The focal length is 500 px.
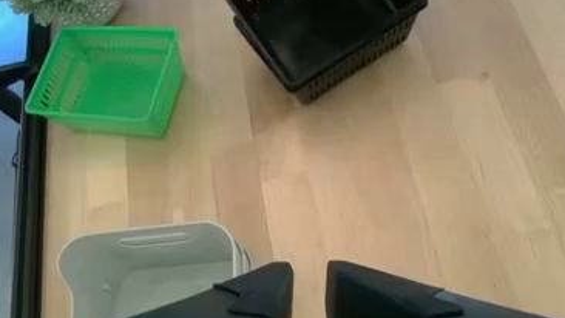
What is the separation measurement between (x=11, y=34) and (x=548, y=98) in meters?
1.88

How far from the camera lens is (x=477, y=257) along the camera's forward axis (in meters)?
0.43

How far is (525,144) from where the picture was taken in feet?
1.53

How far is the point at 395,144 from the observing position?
49.4 cm

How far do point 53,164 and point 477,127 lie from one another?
46.5cm

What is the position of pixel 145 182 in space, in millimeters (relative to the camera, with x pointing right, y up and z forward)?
(-148, -26, 537)

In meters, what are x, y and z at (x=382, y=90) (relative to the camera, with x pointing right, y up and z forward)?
(0.102, 0.070, 0.526)

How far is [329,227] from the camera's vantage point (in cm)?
46.9

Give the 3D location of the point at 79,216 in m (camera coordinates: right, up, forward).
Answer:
(-0.223, -0.063, 0.535)

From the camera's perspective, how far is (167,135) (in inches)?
22.05

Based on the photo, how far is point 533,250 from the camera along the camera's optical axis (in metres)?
0.42

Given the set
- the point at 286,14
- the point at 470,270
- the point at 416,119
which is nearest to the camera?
the point at 470,270

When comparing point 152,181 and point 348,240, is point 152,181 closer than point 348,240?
No

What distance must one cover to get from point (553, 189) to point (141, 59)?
45.2 centimetres

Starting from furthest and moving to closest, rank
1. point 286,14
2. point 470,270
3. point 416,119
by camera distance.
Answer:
point 286,14 > point 416,119 > point 470,270

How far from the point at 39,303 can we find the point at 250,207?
23.8 centimetres

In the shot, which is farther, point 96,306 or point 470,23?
point 470,23

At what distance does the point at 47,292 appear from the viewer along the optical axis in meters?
0.50

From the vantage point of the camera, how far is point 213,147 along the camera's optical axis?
539 millimetres

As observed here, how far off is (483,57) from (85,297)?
0.44 meters

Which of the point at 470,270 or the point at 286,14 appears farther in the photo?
the point at 286,14

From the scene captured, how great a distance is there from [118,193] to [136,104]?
0.11 metres

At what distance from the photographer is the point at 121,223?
0.52 meters
